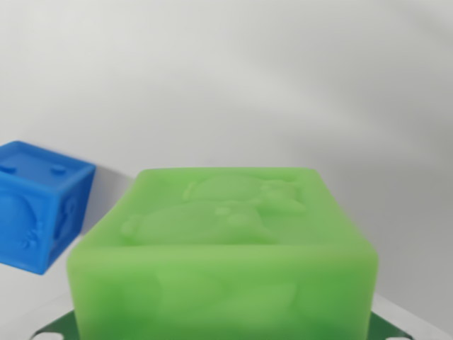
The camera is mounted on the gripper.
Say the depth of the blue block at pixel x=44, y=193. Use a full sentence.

The blue block at pixel x=44, y=193 lies at roughly 7.6 inches from the camera.

